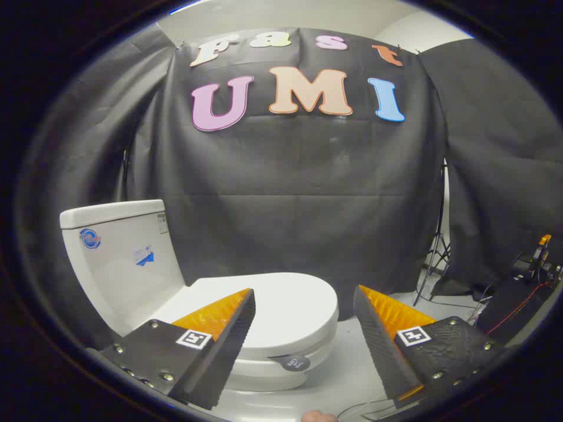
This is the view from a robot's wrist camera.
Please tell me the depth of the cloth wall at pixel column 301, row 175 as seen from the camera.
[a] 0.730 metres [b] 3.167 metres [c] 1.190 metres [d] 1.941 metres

a

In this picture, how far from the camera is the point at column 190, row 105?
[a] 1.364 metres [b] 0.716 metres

b

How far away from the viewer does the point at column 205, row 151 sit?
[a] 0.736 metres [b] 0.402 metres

a

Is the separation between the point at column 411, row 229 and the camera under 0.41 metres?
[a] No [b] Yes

a

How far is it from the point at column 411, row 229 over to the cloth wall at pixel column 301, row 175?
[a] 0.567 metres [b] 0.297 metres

a

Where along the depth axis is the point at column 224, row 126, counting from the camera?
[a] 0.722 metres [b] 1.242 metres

a

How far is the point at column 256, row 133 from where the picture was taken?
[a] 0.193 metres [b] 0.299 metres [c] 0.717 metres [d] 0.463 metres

c

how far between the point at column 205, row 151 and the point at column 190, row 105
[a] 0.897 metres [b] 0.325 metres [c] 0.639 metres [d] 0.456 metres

b

